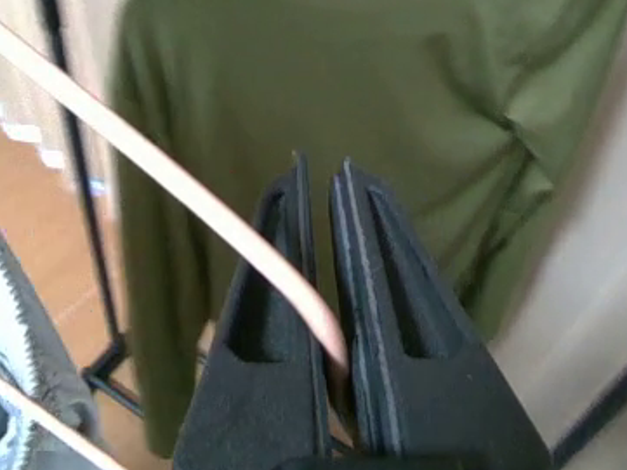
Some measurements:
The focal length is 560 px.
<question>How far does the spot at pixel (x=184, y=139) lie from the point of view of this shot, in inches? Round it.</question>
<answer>The spot at pixel (x=184, y=139) sits about 18 inches away.</answer>
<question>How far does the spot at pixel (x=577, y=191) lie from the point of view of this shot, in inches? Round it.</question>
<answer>The spot at pixel (x=577, y=191) sits about 26 inches away.</answer>
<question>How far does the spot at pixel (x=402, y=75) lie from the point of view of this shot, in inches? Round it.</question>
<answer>The spot at pixel (x=402, y=75) sits about 17 inches away.</answer>
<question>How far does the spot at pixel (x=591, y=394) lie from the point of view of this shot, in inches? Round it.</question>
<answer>The spot at pixel (x=591, y=394) sits about 35 inches away.</answer>
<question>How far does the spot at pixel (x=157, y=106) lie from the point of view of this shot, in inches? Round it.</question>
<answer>The spot at pixel (x=157, y=106) sits about 17 inches away.</answer>
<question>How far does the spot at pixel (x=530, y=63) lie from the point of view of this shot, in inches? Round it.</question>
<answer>The spot at pixel (x=530, y=63) sits about 17 inches away.</answer>
